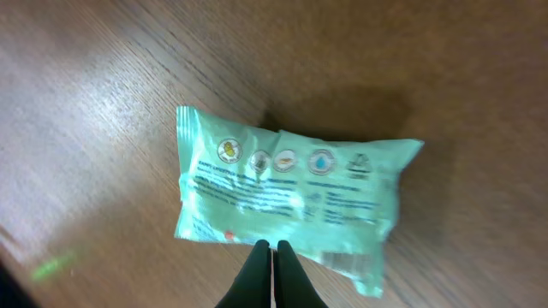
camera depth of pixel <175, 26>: 0.181 m.
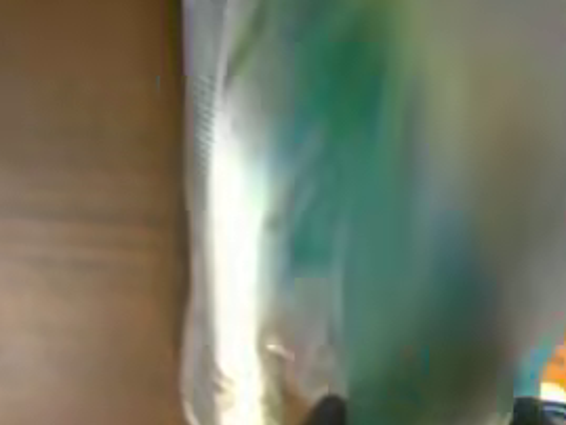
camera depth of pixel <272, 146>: 0.134 m.
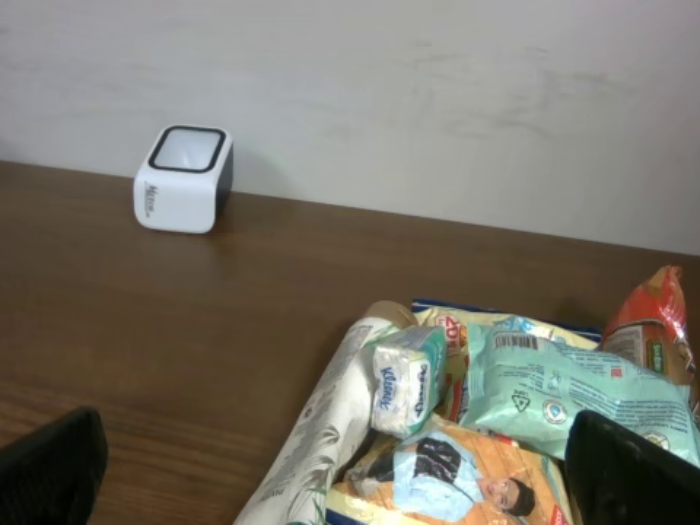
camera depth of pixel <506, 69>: 0.535 m.
